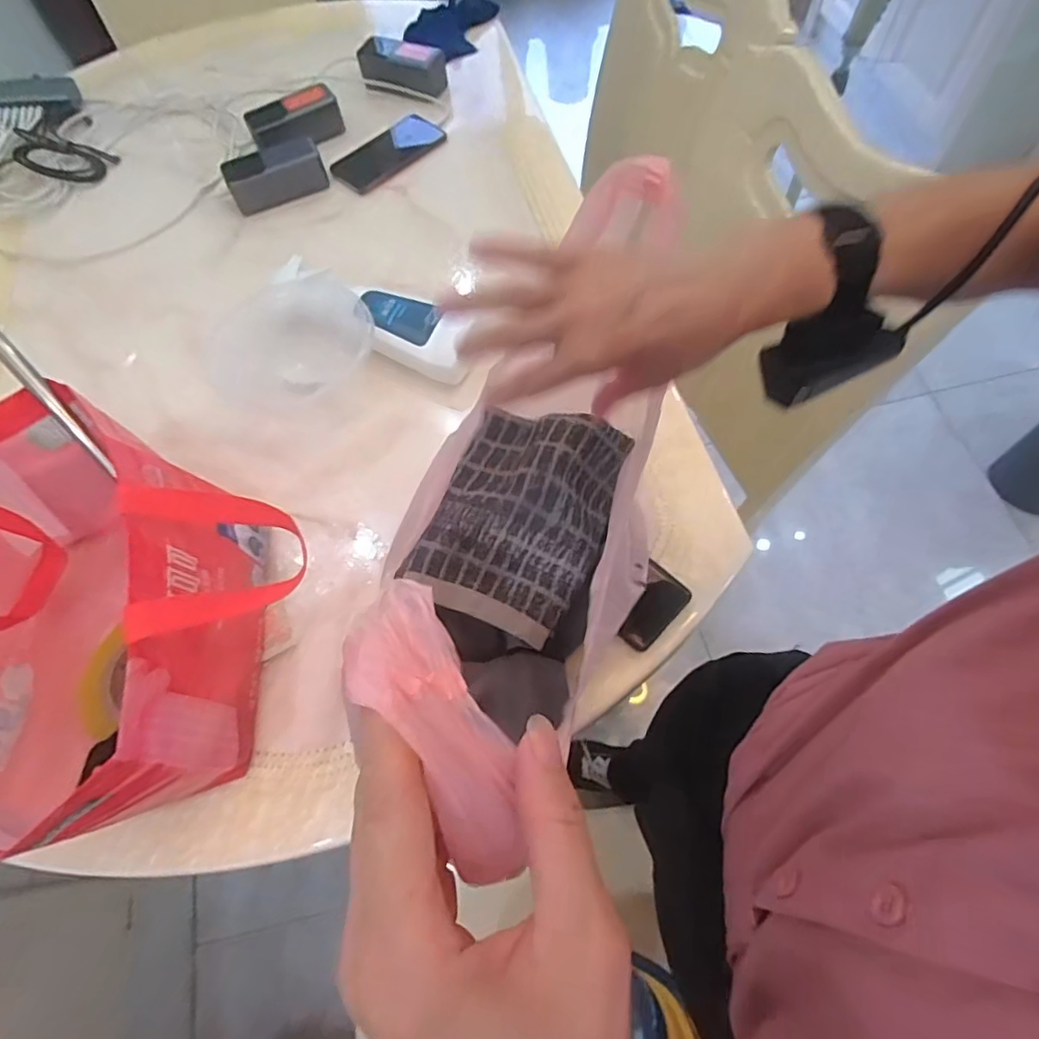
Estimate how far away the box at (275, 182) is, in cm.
82.5
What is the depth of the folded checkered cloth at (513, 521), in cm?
47.1
